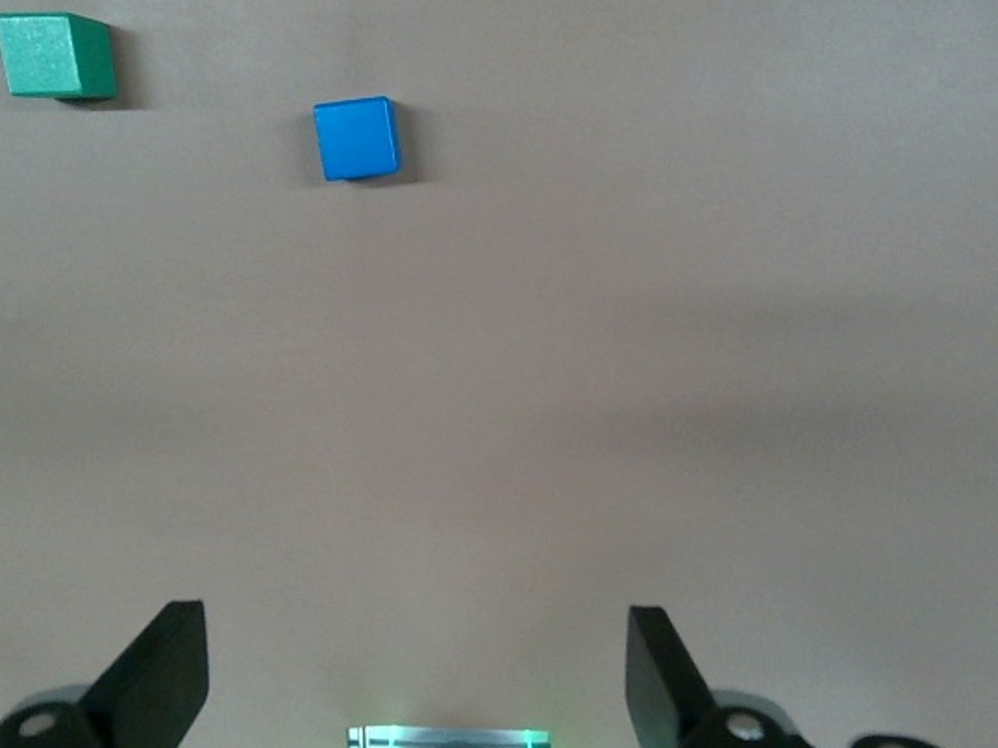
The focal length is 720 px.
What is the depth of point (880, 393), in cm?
57.8
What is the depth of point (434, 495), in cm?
60.8
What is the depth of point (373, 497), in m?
0.609
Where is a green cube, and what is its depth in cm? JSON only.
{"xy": [54, 54], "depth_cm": 46.1}
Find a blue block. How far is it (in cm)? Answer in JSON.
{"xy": [354, 128], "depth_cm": 47.4}
